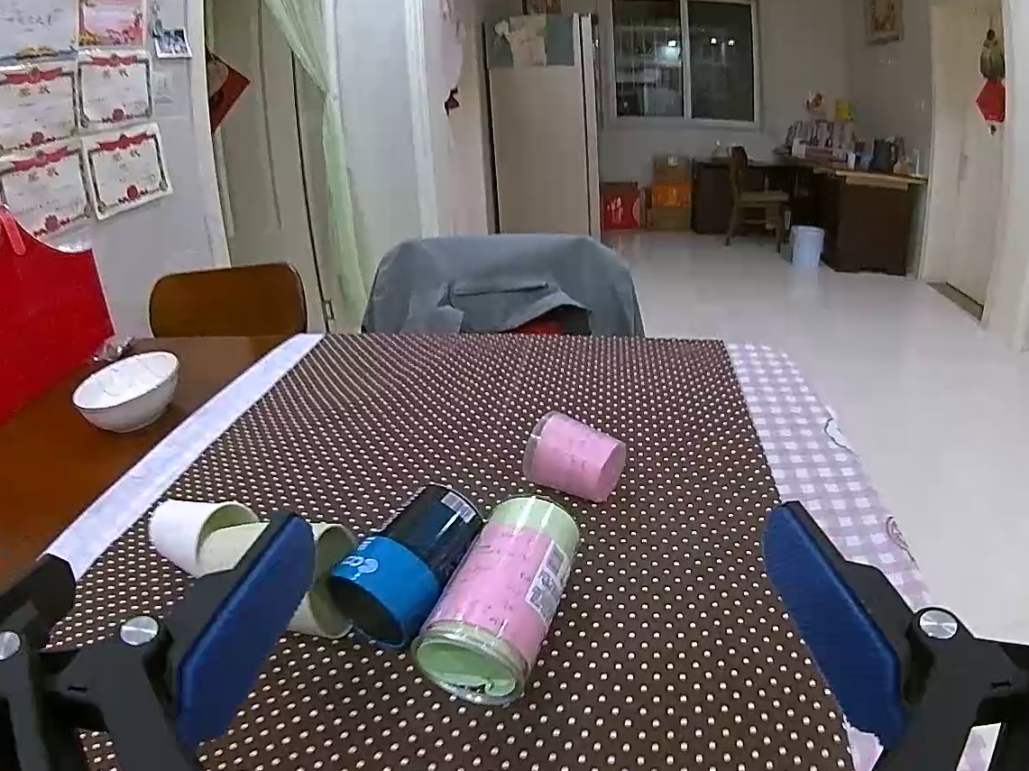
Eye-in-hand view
If the small pink cup at x=574, y=456 slides right in the image, does the sideways gap between it and the blue cup at x=402, y=564 get smaller? Answer: No
If you flipped this picture across its horizontal axis, on which side of the blue cup at x=402, y=564 would the small pink cup at x=574, y=456 be: right or left? Answer: Right
